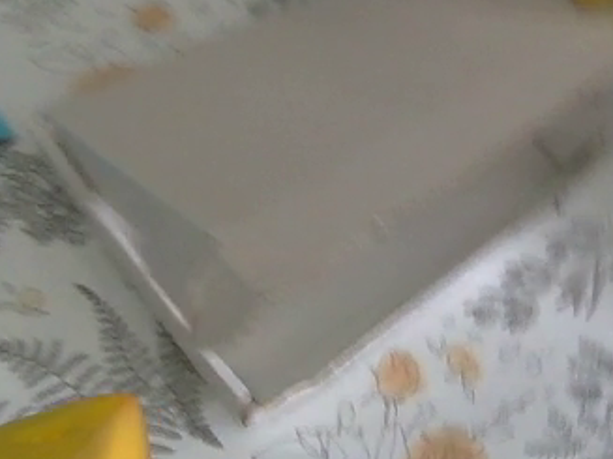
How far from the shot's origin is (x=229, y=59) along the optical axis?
0.265 metres

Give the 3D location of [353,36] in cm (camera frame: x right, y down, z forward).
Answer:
(1.8, -7.2, 26.9)

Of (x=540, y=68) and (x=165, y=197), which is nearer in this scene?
(x=165, y=197)

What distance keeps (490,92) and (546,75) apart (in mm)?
20

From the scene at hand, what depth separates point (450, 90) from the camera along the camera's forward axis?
0.228m

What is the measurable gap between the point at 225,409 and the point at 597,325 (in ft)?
0.518

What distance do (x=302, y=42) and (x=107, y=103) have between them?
2.90 inches

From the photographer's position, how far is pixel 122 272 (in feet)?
0.924

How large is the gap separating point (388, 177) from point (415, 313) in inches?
4.31

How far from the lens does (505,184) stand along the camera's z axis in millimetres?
333

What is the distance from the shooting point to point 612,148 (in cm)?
35.5

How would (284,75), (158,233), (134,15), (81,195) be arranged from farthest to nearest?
(134,15)
(81,195)
(284,75)
(158,233)

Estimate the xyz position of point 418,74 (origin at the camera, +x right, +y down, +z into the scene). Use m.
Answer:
(0.038, -0.052, 0.241)

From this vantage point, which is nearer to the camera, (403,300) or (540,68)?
(540,68)

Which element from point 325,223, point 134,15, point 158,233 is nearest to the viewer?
point 325,223

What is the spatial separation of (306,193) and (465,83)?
7.2cm

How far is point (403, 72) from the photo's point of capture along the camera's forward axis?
243 millimetres

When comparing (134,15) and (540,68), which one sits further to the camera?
(134,15)

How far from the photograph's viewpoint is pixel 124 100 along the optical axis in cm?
24.9

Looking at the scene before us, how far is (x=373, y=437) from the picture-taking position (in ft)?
0.883

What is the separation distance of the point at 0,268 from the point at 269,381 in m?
0.105

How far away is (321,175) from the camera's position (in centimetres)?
20.4

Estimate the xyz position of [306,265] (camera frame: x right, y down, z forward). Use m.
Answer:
(0.000, 0.008, 0.176)
